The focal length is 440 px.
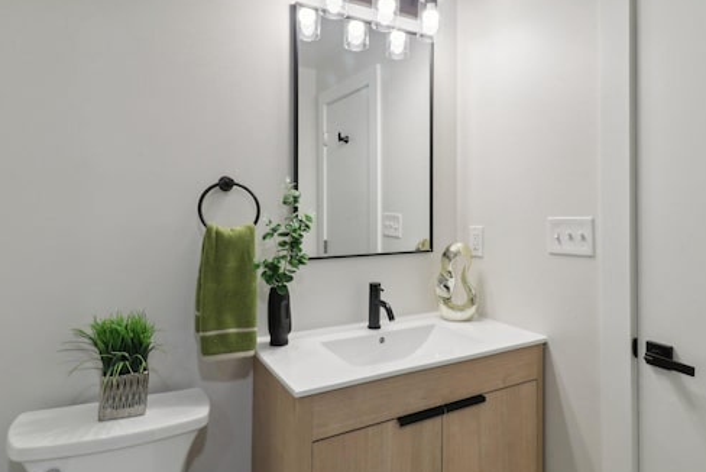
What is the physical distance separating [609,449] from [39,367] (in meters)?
1.67

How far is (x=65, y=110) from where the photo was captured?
1.30 meters

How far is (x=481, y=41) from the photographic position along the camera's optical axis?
1.78m

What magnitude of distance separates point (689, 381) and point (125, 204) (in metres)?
1.67

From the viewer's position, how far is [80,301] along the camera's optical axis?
4.37ft

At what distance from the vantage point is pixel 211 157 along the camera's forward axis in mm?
1477

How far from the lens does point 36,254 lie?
1.29 metres

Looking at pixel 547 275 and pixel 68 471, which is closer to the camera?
pixel 68 471

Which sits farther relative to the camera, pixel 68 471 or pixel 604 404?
pixel 604 404

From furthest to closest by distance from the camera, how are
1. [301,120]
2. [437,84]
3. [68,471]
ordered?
[437,84]
[301,120]
[68,471]

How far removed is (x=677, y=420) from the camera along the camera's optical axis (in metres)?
1.15

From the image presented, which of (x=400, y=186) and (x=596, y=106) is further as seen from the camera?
(x=400, y=186)

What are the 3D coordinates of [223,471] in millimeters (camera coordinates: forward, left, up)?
(1506, 421, -772)

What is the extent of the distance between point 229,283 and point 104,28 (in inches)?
33.0

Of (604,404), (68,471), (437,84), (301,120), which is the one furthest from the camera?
(437,84)

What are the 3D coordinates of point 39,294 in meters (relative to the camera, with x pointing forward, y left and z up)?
(1.29, 0.87, -0.16)

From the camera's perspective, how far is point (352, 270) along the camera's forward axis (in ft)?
5.65

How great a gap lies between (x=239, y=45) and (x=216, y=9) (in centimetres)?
13

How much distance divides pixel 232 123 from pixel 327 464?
1077 mm

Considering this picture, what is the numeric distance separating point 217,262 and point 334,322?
541 mm

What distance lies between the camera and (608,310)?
1.30 m

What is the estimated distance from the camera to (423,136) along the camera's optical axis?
1.84 m

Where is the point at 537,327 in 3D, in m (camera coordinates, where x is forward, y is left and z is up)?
(1.56, -0.67, -0.33)
